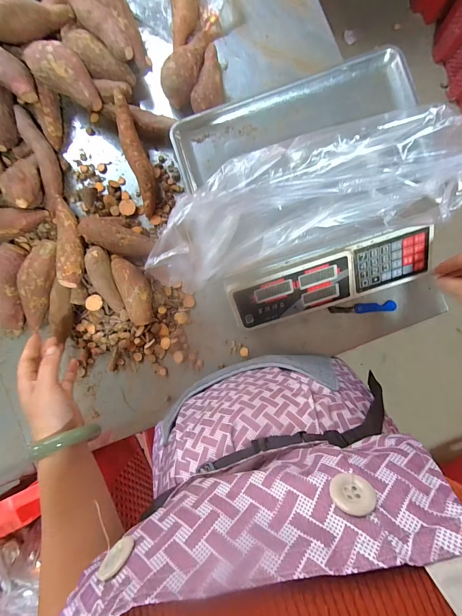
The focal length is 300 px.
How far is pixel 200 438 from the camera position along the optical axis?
12.40 inches

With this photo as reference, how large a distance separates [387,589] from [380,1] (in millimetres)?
1818

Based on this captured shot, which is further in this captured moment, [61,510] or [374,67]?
[374,67]

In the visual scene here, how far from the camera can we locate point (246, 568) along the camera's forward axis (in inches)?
5.86

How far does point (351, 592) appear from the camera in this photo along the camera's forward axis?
14.0cm

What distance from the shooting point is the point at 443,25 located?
3.962ft

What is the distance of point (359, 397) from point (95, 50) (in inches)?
26.84

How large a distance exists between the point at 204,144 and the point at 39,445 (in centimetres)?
44.1

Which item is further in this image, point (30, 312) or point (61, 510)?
point (30, 312)

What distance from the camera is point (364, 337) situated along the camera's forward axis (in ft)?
1.74

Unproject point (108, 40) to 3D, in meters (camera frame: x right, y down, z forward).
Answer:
(-0.193, -0.423, 0.467)

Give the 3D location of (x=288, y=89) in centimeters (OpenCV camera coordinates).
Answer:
(8.1, -31.1, 42.1)

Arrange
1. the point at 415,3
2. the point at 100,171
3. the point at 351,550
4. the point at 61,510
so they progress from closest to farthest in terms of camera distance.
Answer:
the point at 351,550 < the point at 61,510 < the point at 100,171 < the point at 415,3

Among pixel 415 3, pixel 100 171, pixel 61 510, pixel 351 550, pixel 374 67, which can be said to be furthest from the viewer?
pixel 415 3

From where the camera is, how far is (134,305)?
0.49 m

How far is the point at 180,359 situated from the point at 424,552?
16.26 inches

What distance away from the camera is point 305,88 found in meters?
0.41

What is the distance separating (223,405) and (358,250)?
11.76 inches

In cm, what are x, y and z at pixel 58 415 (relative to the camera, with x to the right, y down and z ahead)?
(-20.1, 12.6, 34.5)

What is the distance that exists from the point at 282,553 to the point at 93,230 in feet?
1.62

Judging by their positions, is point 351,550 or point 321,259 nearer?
point 351,550

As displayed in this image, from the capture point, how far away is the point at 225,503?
0.616ft

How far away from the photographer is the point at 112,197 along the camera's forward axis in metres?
0.53
